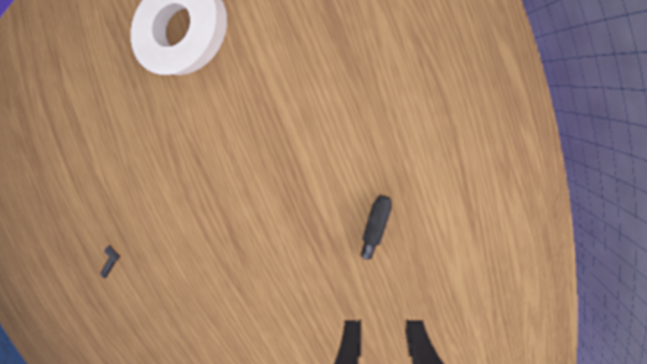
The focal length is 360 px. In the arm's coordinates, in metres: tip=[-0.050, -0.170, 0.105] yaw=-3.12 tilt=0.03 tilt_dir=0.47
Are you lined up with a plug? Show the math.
Plug: pixel (376, 225)
Going straight down, the gripper lands at: (378, 236)
Error right in the image ≈ -0.002 m
Error up in the image ≈ 0.009 m
Image right, in the arm's axes = (cos(yaw), sin(yaw)) = (cos(-3.12), sin(-3.12)) = (-1.000, -0.022)
Image up, in the arm's axes = (-sin(yaw), cos(yaw)) = (0.022, -1.000)
Move = error right · image right + error up · image up = -0.002 · (-1.000, -0.022) + 0.009 · (0.022, -1.000) = (0.002, -0.009) m
Goal = tip + move = (-0.050, -0.170) + (0.002, -0.009) = (-0.048, -0.179) m
Length of the move = √(0.002² + (-0.009)²) = 0.009 m
Lined up (within 0.02 m)? 0.009 < 0.02, so yes
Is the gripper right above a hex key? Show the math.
Hex key: pixel (109, 261)
Going straight down, the gripper lands at: (378, 236)
Error right in the image ≈ -0.244 m
Error up in the image ≈ -0.031 m
Image right, in the arm's axes = (cos(yaw), sin(yaw)) = (cos(-3.12), sin(-3.12)) = (-1.000, -0.022)
Image up, in the arm's axes = (-sin(yaw), cos(yaw)) = (0.022, -1.000)
Move = error right · image right + error up · image up = -0.244 · (-1.000, -0.022) + (-0.031) · (0.022, -1.000) = (0.243, 0.036) m
Goal = tip + move = (-0.050, -0.170) + (0.243, 0.036) = (0.193, -0.134) m
Length of the move = √(0.243² + 0.036²) = 0.246 m
Lined up (within 0.02 m)? 0.246 ≥ 0.02, so no
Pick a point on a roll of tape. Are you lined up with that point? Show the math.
Roll of tape: pixel (159, 16)
Going straight down, the gripper lands at: (378, 236)
Error right in the image ≈ -0.152 m
Error up in the image ≈ 0.164 m
Image right, in the arm's axes = (cos(yaw), sin(yaw)) = (cos(-3.12), sin(-3.12)) = (-1.000, -0.022)
Image up, in the arm's axes = (-sin(yaw), cos(yaw)) = (0.022, -1.000)
Move = error right · image right + error up · image up = -0.152 · (-1.000, -0.022) + 0.164 · (0.022, -1.000) = (0.156, -0.161) m
Goal = tip + move = (-0.050, -0.170) + (0.156, -0.161) = (0.106, -0.331) m
Length of the move = √(0.156² + (-0.161)²) = 0.224 m
Lined up (within 0.02 m)? 0.224 ≥ 0.02, so no
